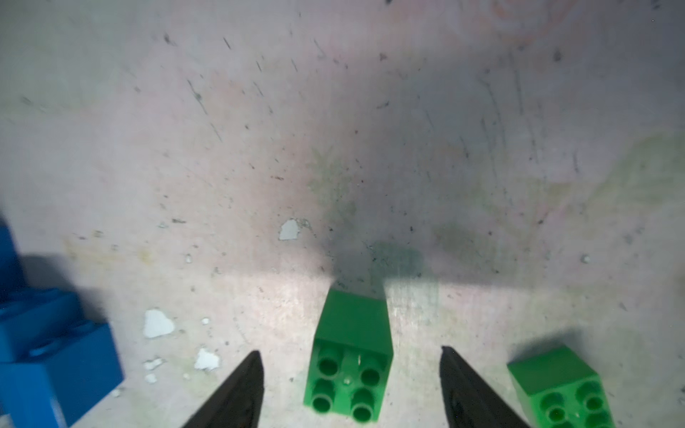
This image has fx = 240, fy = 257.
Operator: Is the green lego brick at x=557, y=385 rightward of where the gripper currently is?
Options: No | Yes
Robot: Yes
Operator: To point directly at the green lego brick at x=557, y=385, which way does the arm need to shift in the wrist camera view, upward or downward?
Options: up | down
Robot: down
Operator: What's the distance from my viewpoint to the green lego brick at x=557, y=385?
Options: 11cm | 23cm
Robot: 11cm
